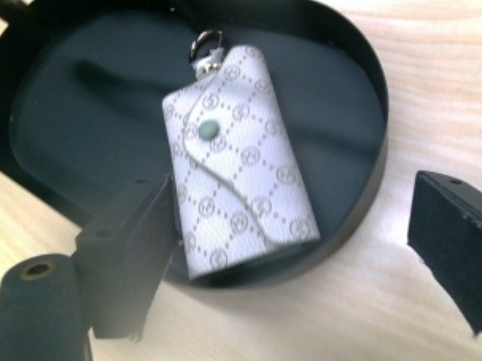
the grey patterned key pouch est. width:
5.9 cm.
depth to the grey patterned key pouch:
14.9 cm.
